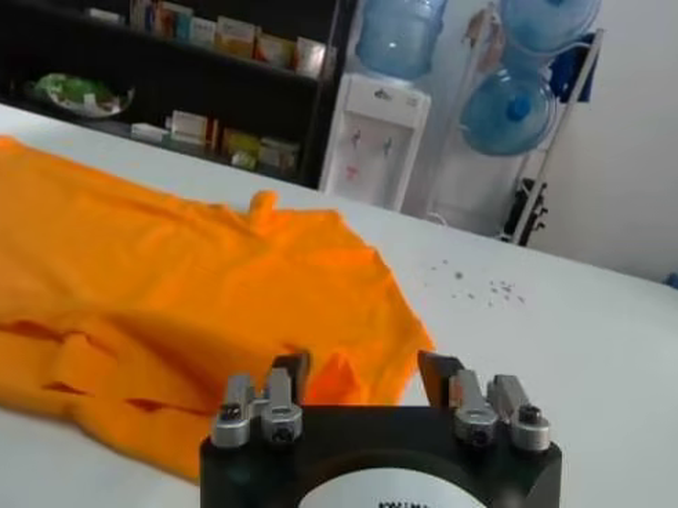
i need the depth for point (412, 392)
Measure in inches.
It's roughly 12.8 in from the lens.
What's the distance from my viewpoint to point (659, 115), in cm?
It's 165.7 cm away.
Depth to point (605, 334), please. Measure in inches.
18.5 in or so.
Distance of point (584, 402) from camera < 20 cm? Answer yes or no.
No
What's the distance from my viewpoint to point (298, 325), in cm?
About 36.6 cm.
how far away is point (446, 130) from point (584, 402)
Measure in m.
Just about 1.557 m.
